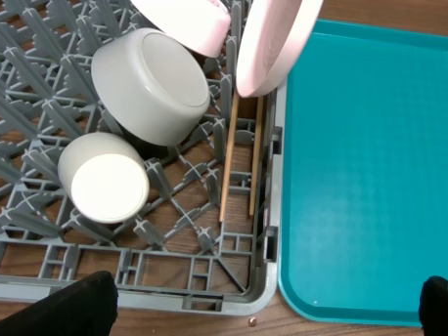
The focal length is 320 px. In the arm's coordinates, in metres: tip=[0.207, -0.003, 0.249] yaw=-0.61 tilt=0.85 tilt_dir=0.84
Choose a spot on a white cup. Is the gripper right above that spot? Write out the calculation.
White cup: at (104, 185)
Going straight down, the gripper lands at: (238, 297)
Error right in the picture ~ -0.109 m
Error up in the picture ~ 0.079 m
Picture right, in the arm's axes = (cos(yaw), sin(yaw)) = (cos(-0.61), sin(-0.61)) = (0.820, -0.573)
Picture up, in the arm's axes = (-sin(yaw), cos(yaw)) = (0.573, 0.820)
Move = error right * picture right + error up * picture up = -0.109 * (0.820, -0.573) + 0.079 * (0.573, 0.820) = (-0.044, 0.127) m
New position = tip + move = (0.207, -0.003) + (-0.044, 0.127) = (0.163, 0.124) m
Distance to move = sqrt((-0.044)**2 + 0.127**2) = 0.134 m
Lined up (within 0.02 m)? 0.134 >= 0.02, so no
